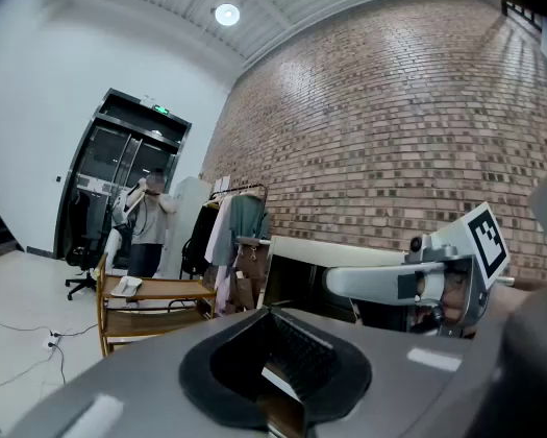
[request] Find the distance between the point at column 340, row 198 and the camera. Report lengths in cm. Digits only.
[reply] 105
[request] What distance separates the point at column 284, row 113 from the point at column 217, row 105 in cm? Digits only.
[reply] 275
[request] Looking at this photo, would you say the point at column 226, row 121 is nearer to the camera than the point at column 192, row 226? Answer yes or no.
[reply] No.
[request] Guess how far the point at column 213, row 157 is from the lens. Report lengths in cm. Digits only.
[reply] 286
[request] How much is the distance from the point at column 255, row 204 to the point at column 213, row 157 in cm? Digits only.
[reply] 218
